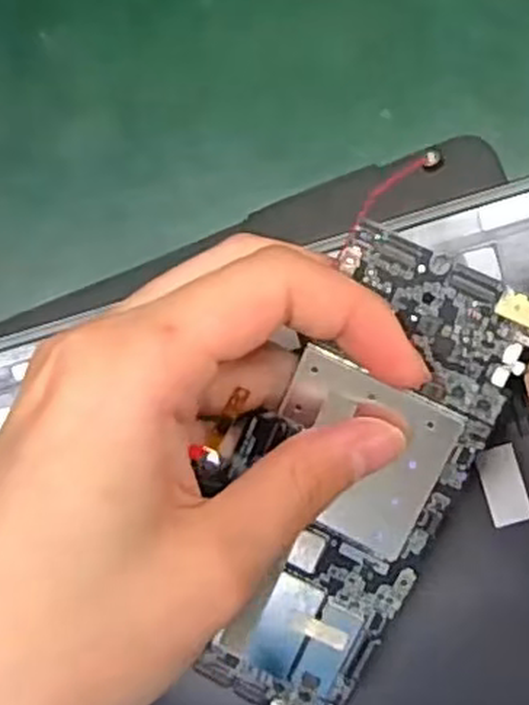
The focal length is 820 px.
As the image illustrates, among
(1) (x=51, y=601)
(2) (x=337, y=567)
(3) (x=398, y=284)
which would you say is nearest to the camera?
(1) (x=51, y=601)

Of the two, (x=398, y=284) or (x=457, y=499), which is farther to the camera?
(x=457, y=499)

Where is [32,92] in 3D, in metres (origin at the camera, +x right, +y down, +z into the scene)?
(-0.073, -0.082, 0.257)

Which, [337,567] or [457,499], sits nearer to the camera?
[337,567]

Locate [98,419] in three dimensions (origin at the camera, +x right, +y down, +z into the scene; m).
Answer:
(-0.028, 0.011, 0.141)

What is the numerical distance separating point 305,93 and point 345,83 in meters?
0.012

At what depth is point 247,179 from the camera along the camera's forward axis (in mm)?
247

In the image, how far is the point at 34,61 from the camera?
25.6 centimetres

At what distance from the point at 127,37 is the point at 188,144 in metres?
0.039

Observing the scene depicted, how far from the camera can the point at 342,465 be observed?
17.3 cm

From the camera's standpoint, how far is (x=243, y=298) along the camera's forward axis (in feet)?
0.506

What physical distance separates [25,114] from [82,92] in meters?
0.019

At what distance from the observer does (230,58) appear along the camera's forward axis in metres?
0.250

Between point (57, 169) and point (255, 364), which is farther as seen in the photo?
point (57, 169)

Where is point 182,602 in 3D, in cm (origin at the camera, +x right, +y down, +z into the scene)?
(-1.4, 4.4, 14.6)

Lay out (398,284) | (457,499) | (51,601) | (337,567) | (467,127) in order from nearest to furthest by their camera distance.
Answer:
(51,601) < (398,284) < (337,567) < (457,499) < (467,127)

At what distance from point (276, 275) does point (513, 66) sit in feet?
0.429

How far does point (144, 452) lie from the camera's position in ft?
0.471

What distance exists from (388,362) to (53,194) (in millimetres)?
137

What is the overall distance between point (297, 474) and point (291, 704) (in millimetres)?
77

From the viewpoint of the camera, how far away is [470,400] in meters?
0.175

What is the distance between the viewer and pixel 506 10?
24.0 cm

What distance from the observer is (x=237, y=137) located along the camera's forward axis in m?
0.249
